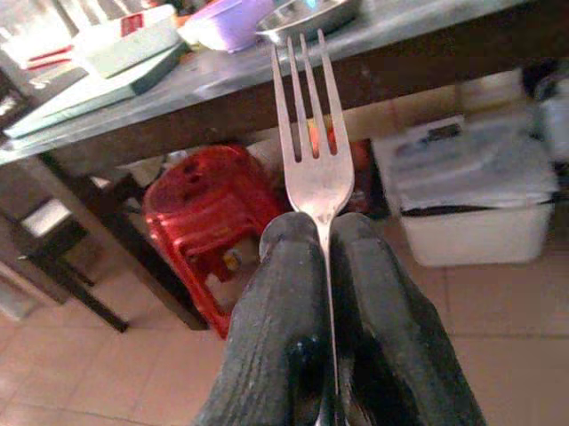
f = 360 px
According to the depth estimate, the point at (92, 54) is 669 mm from the camera.
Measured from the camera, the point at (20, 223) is 1233 mm away.
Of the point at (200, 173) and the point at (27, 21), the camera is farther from the point at (27, 21).
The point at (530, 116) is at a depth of 809 mm.
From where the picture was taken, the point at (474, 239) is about 841 mm away.
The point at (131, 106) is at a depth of 541 mm.
